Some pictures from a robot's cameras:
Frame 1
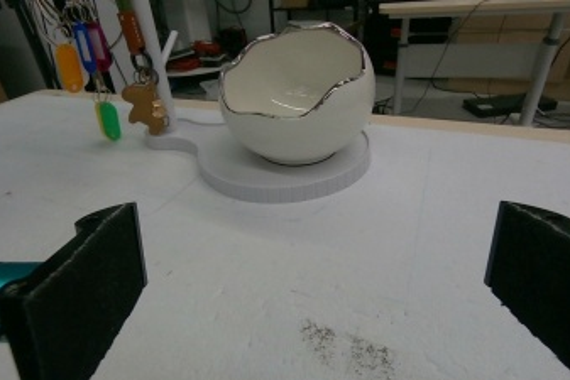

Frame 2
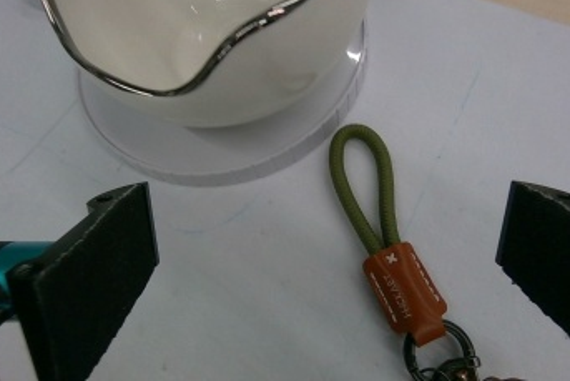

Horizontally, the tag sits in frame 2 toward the right.
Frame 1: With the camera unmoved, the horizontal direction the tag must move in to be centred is right.
